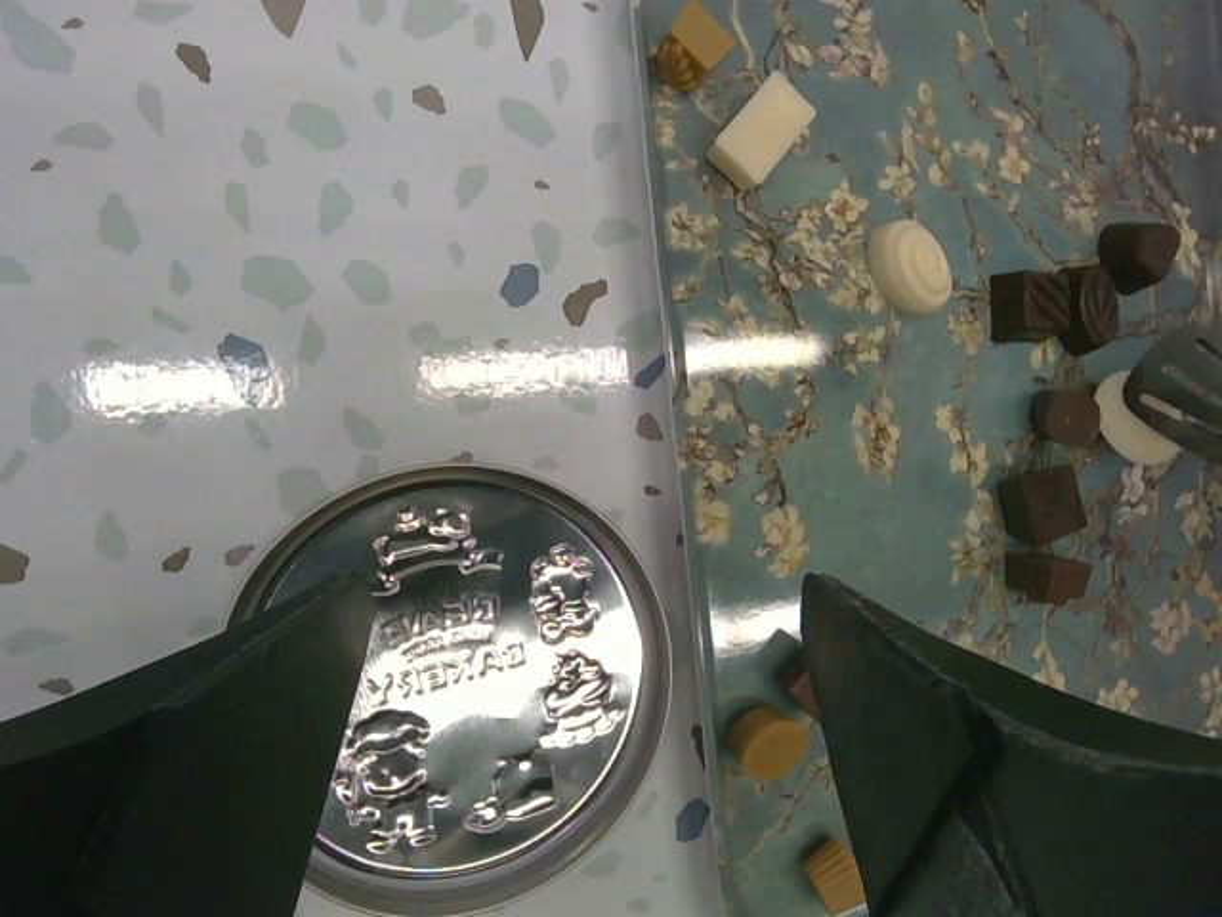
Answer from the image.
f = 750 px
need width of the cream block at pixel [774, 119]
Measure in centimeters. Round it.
2 cm

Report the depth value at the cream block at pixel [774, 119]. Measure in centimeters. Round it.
25 cm

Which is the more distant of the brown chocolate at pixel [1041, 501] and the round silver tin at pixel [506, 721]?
the brown chocolate

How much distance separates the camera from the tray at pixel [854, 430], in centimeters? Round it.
28 cm

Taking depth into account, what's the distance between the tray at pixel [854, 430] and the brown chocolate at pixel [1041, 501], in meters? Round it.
0.08 m

